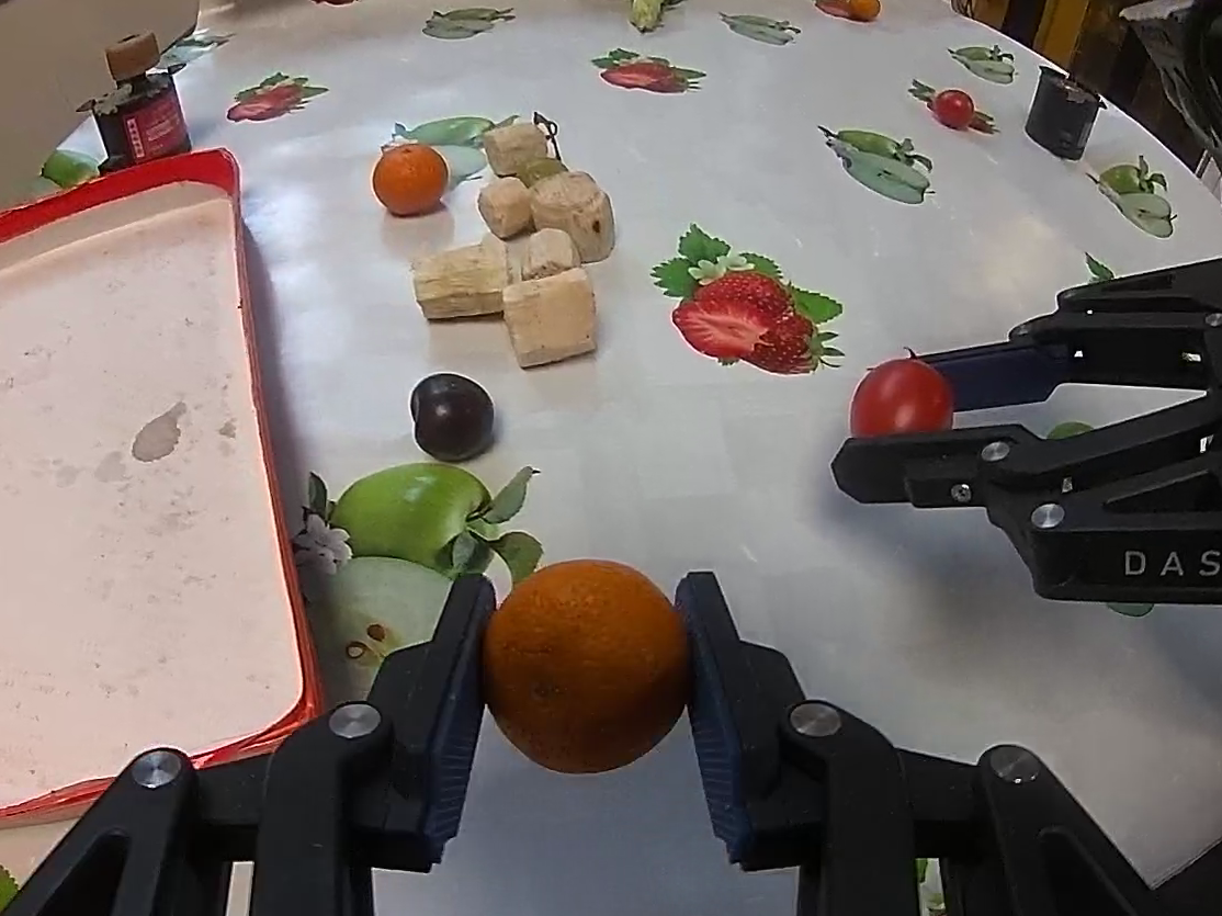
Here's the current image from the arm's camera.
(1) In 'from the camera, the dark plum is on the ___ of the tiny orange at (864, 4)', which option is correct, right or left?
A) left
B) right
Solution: A
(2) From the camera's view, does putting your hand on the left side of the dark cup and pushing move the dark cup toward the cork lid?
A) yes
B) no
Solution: B
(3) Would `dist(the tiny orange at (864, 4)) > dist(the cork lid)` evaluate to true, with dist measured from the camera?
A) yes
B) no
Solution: A
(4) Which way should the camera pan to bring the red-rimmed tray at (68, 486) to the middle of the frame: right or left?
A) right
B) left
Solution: B
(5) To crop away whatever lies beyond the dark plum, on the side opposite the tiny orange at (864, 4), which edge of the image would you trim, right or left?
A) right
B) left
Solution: B
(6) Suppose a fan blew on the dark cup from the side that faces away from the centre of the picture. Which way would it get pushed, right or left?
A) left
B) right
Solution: A
